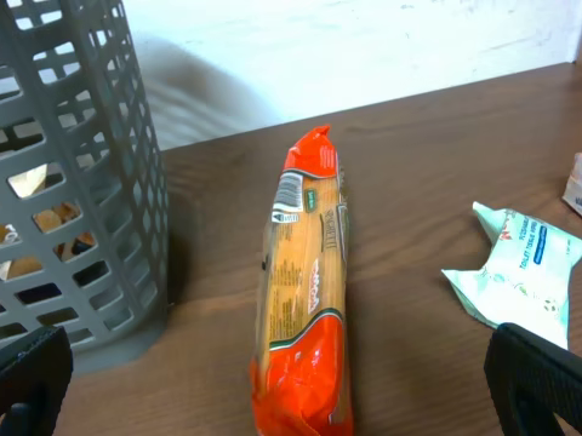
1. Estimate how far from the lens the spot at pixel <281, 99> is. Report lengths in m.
0.591 metres
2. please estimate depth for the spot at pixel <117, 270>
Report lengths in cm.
23.8 centimetres
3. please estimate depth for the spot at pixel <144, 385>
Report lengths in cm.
27.5 centimetres
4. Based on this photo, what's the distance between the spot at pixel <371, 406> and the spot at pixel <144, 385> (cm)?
15.6 centimetres
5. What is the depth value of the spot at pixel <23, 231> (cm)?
19.2 centimetres
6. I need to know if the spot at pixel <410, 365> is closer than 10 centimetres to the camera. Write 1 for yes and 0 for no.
0
